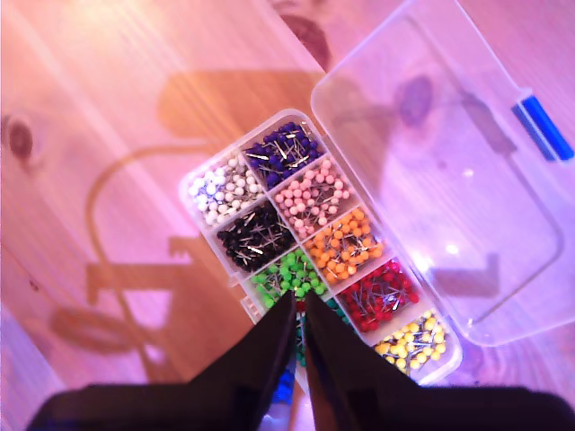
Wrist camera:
Looking at this photo, what's the depth of the spot at <249, 341>?
A: 5.5 centimetres
B: 9.6 centimetres
-> B
Along the viewing direction, how far away is the spot at <230, 260>?
A: 13.0 centimetres
B: 18.2 centimetres
-> B
Estimate depth: the spot at <533, 339>.
A: 32.1 centimetres
B: 17.8 centimetres
-> B
In this picture, how far from the camera is the spot at <386, 232>?
A: 8.5 centimetres
B: 34.9 centimetres
C: 17.3 centimetres
D: 70.4 centimetres
-> C
Please compute the straight-line distance between the spot at <521, 76> and the spot at <533, 339>.
A: 6.2 centimetres
B: 11.5 centimetres
C: 3.3 centimetres
-> B
How far apart, point to point, are the spot at <286, 58> and the spot at <386, 232>?
A: 4.8 centimetres
B: 9.1 centimetres
-> B
